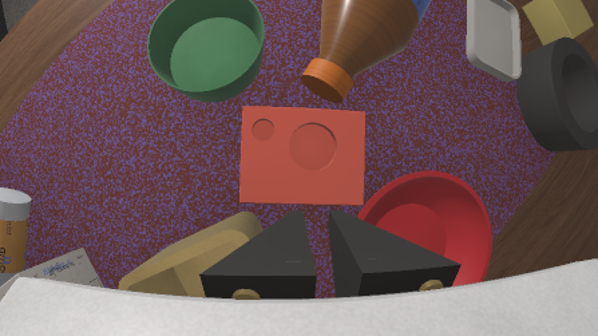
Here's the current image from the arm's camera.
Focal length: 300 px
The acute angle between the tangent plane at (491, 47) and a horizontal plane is 0°.
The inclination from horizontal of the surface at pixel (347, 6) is 40°.
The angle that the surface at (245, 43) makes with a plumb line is 90°.
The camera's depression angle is 85°.
